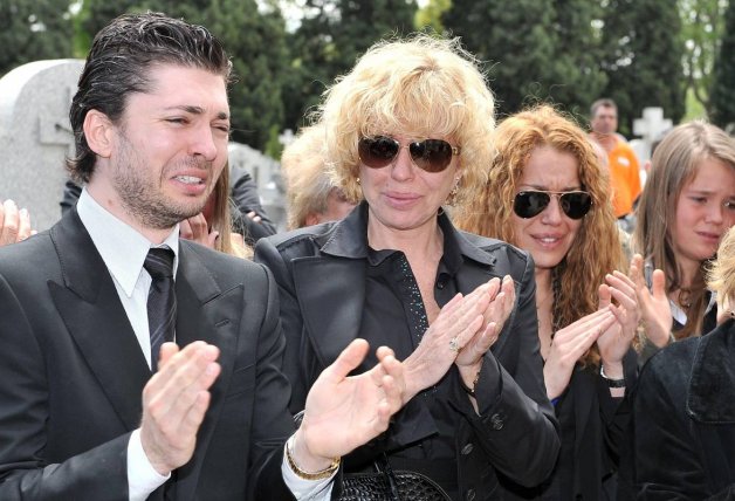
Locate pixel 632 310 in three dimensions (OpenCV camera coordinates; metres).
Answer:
(1.02, 0.23, 4.45)

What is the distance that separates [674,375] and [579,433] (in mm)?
785

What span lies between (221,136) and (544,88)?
35894 mm

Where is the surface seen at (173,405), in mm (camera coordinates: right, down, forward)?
(-406, 325, 2416)

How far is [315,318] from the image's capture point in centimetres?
357

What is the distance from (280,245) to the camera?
3.71 meters

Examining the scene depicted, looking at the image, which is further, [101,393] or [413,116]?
[413,116]

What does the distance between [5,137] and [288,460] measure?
168 inches

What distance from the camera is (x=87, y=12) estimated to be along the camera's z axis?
40438 mm

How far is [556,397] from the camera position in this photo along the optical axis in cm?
450

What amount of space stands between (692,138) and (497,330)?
2.48m

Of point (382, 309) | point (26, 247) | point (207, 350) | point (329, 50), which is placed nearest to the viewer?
point (207, 350)

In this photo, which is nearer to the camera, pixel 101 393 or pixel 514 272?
pixel 101 393

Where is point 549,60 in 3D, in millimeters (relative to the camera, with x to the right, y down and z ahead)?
(6199, -6478, 39250)

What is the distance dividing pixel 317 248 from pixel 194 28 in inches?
35.3

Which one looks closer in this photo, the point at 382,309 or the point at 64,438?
the point at 64,438

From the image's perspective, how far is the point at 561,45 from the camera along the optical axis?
133 ft

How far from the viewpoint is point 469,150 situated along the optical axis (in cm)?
390

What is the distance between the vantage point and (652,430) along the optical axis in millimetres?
3787

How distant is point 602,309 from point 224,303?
6.40 feet

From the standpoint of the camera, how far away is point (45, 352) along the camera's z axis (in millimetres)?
2725

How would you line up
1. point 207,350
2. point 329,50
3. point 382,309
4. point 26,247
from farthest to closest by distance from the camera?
point 329,50 > point 382,309 > point 26,247 > point 207,350

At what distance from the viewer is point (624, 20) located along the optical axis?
144ft
